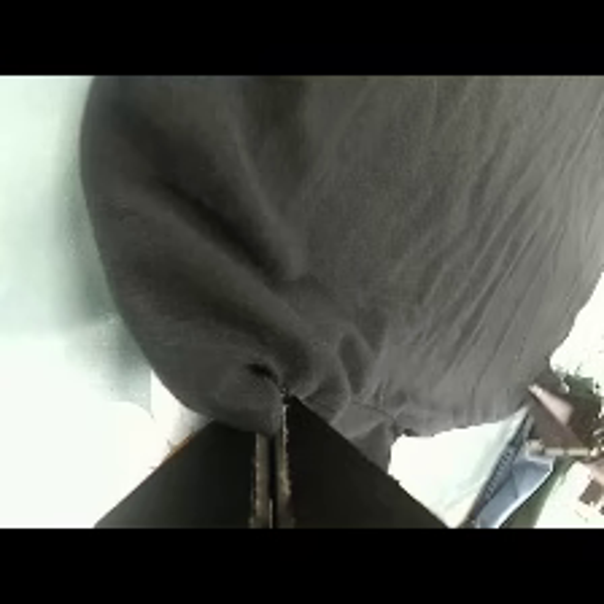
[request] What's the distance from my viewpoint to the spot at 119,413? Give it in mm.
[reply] 178 mm
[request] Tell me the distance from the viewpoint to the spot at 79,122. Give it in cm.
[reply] 12.9 cm
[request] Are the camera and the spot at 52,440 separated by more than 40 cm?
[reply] No
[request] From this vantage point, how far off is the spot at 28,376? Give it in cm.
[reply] 14.8 cm
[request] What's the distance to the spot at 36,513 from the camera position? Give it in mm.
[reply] 171 mm
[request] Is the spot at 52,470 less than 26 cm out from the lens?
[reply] Yes
